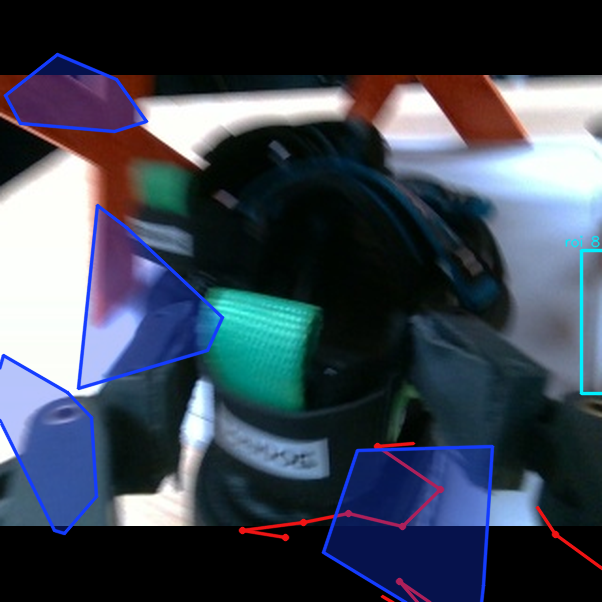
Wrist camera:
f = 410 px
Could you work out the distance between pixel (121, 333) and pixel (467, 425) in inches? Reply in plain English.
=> Around 7.7 inches, point to point.
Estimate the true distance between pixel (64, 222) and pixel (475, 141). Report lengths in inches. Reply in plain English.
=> About 13.5 inches apart.
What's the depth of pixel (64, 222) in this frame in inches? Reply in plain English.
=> 14.0 inches from the camera.
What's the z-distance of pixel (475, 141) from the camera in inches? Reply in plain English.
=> 11.4 inches.
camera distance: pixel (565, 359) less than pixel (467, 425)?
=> no
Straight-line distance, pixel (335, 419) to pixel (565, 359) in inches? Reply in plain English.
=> 5.0 inches or so.
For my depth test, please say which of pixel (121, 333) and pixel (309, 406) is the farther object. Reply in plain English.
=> Pixel (121, 333) lies farther out.
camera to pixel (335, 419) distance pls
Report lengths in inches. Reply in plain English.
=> 3.2 inches from the camera.
